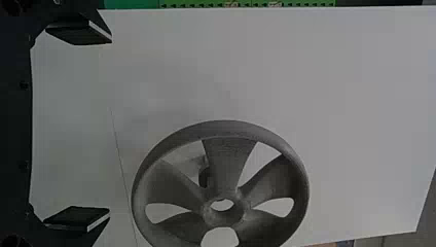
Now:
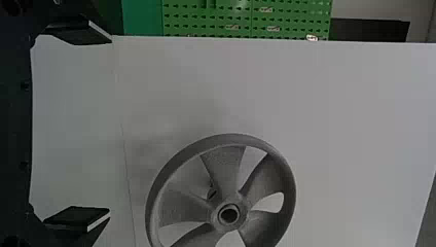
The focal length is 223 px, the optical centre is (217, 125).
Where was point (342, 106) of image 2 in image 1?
[341, 78]
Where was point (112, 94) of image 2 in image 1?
[98, 74]
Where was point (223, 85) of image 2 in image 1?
[212, 60]
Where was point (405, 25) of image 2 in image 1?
out of view
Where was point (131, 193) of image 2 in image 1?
[125, 175]
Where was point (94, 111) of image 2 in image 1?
[81, 93]
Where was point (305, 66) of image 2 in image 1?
[300, 36]
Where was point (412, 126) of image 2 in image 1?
[419, 97]
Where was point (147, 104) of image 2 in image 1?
[135, 83]
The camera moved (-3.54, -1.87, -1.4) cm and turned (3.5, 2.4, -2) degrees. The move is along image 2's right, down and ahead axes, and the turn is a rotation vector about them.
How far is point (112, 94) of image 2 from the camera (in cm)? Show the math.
In image 1: (98, 74)
Lens distortion: small
Without the rotation = (98, 74) rotated by (-3.5, -2.4, 2) degrees = (89, 83)
Disparity in x = 89 - 112 = -23 px
Pixels from centre = 89 - 217 = -128 px
Depth = (focal length · move right - pixels from centre · move ahead) / disparity = (223 · (-3.54) - (-128) · (-1.4)) / (-23) = (-789.42 - 179.2) / (-23) = -968.62 / (-23) = 42.1 cm
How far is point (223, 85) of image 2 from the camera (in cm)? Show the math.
In image 1: (212, 60)
Lens distortion: small
Without the rotation = (212, 60) rotated by (-3.5, -2.4, 2) degrees = (205, 74)
Disparity in x = 205 - 223 = -18 px
Pixels from centre = 205 - 217 = -12 px
Depth = (focal length · move right - pixels from centre · move ahead) / disparity = (223 · (-3.54) - (-12) · (-1.4)) / (-18) = (-789.42 - 16.8) / (-18) = -806.22 / (-18) = 44.8 cm
